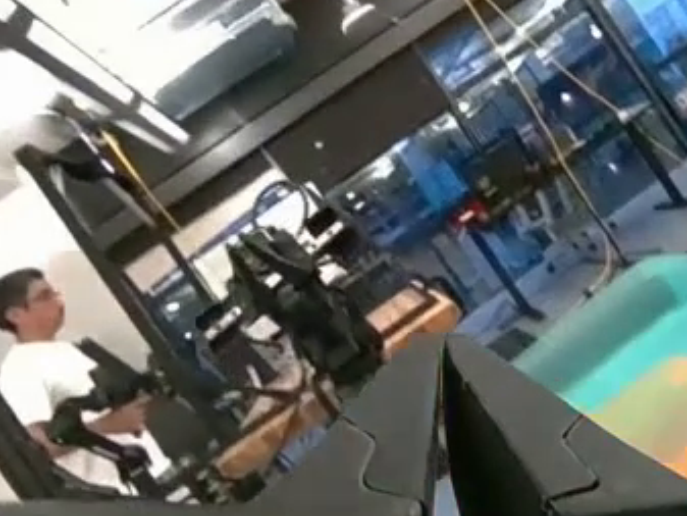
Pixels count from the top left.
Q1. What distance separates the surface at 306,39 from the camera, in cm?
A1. about 445 centimeters

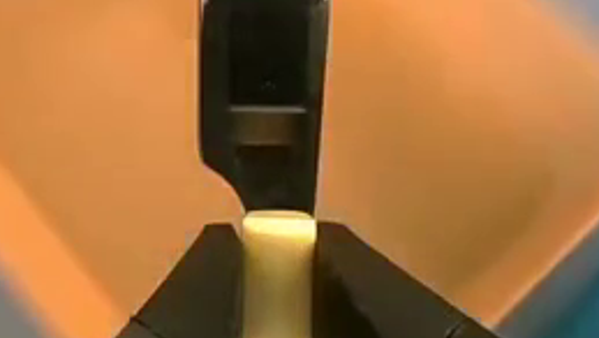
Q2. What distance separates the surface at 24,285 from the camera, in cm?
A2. about 26 centimeters

